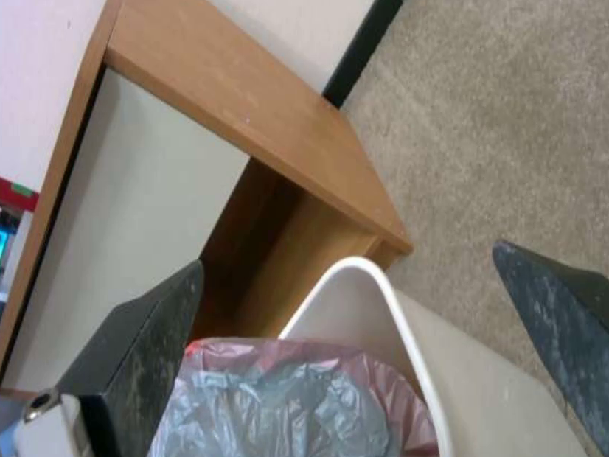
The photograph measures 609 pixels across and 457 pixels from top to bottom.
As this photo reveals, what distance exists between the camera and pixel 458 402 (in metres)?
0.183

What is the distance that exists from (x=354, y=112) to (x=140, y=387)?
72.6cm

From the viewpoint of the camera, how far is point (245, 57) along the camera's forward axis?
0.560m

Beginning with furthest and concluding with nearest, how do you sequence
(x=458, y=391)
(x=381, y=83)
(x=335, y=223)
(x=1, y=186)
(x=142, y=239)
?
(x=1, y=186), (x=381, y=83), (x=335, y=223), (x=142, y=239), (x=458, y=391)

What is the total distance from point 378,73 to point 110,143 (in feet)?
1.761

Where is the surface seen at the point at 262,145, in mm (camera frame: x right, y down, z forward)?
(-45, -69, 402)

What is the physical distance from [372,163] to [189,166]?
0.384 metres

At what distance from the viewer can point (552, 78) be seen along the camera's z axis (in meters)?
0.454

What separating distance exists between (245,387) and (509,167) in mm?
397

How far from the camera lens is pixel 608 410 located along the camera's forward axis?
0.075 metres

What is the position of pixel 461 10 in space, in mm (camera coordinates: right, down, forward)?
(270, -280, 602)

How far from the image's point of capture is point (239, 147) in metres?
0.396

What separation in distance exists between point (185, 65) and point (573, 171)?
45.0 centimetres

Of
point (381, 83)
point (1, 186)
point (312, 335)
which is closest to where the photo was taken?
point (312, 335)

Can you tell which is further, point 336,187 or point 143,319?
point 336,187

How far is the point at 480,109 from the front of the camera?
20.71 inches

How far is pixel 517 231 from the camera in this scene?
439mm

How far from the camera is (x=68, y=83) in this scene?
646mm

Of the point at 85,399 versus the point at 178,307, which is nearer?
the point at 85,399

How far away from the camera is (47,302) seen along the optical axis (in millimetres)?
424

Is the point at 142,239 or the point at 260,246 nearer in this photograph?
the point at 142,239

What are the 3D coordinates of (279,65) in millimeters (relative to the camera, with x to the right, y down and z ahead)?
(-44, -228, 677)

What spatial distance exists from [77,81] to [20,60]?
43.5cm
